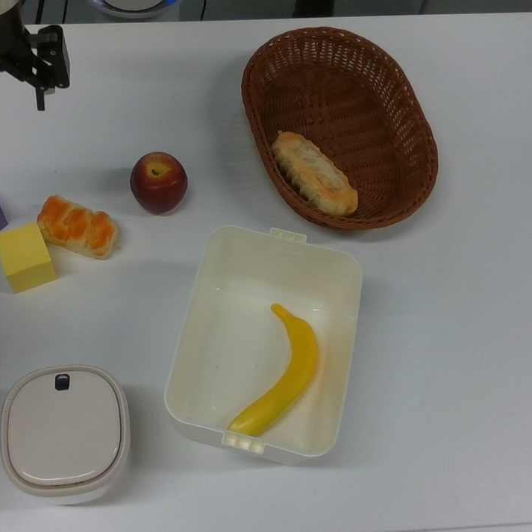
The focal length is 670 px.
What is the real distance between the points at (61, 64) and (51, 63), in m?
0.010
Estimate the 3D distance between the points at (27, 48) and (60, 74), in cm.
4.1
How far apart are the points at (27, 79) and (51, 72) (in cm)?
2.5
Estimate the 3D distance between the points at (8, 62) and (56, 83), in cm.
5.3
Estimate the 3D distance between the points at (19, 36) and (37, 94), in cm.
8.6
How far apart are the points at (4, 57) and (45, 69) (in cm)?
5.4
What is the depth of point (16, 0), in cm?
54.9
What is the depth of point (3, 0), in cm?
51.1
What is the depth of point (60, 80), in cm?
63.7
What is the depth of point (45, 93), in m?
0.665
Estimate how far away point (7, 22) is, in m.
0.543
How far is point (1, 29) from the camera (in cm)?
54.7
